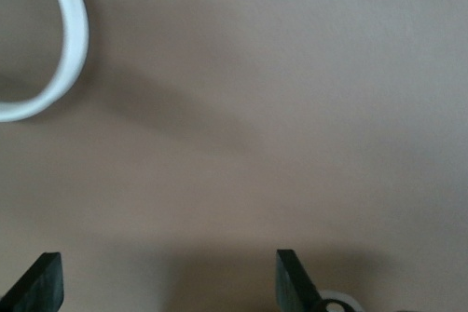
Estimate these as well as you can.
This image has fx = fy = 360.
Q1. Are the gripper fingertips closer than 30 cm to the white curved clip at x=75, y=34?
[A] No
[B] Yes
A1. B

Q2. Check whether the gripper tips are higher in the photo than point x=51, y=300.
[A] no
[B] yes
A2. B

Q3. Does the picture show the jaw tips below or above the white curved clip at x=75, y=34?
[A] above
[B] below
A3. B

